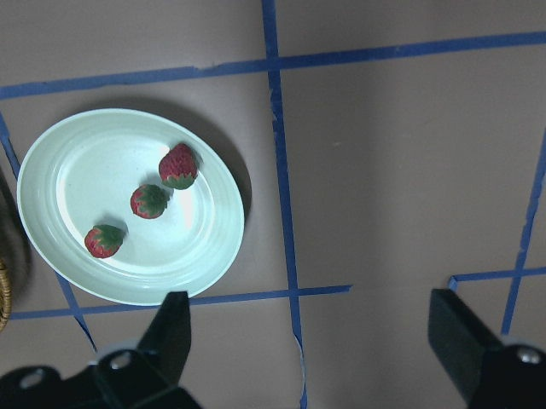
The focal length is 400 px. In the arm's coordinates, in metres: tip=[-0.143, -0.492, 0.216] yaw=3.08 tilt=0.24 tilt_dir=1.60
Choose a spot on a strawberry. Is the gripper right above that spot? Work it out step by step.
Strawberry: pixel (177, 165)
Where the gripper would land: (291, 143)
Gap right in the image ≈ -0.095 m
Gap up in the image ≈ -0.007 m
Image right, in the arm's axes = (cos(yaw), sin(yaw)) = (cos(3.08), sin(3.08)) = (-0.998, 0.062)
Image up, in the arm's axes = (-sin(yaw), cos(yaw)) = (-0.062, -0.998)
Move = gap right × image right + gap up × image up = -0.095 × (-0.998, 0.062) + (-0.007) × (-0.062, -0.998) = (0.095, 0.001) m
Target = tip + move = (-0.143, -0.492) + (0.095, 0.001) = (-0.048, -0.491) m
Length of the move = √(0.095² + 0.001²) = 0.095 m
Lined up (within 0.02 m)? 0.095 ≥ 0.02, so no
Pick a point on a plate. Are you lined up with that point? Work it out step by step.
Plate: pixel (82, 170)
Where the gripper would land: (291, 143)
Gap right in the image ≈ -0.187 m
Gap up in the image ≈ -0.019 m
Image right, in the arm's axes = (cos(yaw), sin(yaw)) = (cos(3.08), sin(3.08)) = (-0.998, 0.062)
Image up, in the arm's axes = (-sin(yaw), cos(yaw)) = (-0.062, -0.998)
Move = gap right × image right + gap up × image up = -0.187 × (-0.998, 0.062) + (-0.019) × (-0.062, -0.998) = (0.188, 0.007) m
Target = tip + move = (-0.143, -0.492) + (0.188, 0.007) = (0.045, -0.485) m
Length of the move = √(0.188² + 0.007²) = 0.188 m
Lined up (within 0.02 m)? 0.188 ≥ 0.02, so no
